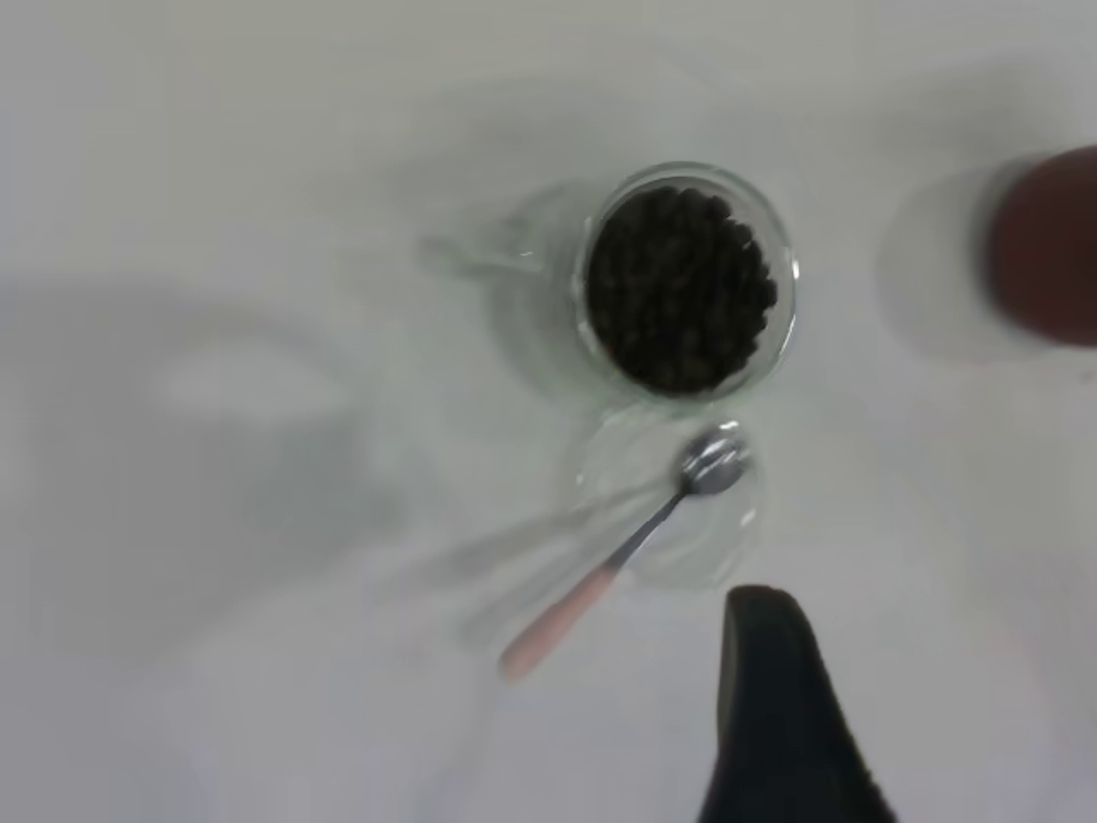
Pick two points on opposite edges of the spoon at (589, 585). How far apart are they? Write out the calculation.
Physical size: about 14.6 cm
Opposite edges: (503, 672), (740, 434)
Size in the image = sqrt((740 - 503)^2 + (672 - 434)^2) = 336 px
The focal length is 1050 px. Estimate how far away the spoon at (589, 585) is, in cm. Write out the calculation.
Depth = focal length * physical size / size in the image = 1050 * 14.6 / 336 = 45.6 cm
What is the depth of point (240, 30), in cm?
40.4
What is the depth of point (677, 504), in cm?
45.8
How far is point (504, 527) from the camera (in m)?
0.439
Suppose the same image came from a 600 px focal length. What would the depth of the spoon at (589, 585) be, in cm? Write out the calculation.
Depth = focal length * physical size / size in the image = 600 * 14.6 / 336 = 26.1 cm
